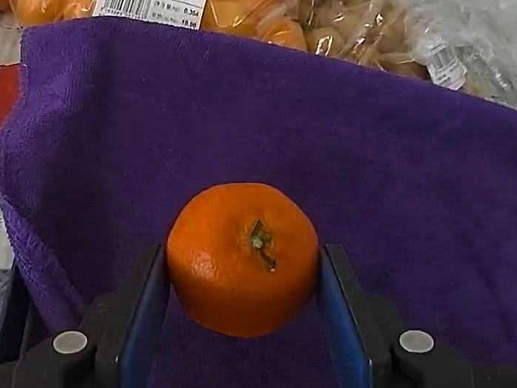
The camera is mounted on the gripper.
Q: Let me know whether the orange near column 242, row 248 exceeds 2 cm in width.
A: Yes.
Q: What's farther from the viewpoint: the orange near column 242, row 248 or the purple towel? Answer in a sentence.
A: Between the orange near column 242, row 248 and the purple towel, the greater distance from the camera belongs to the purple towel.
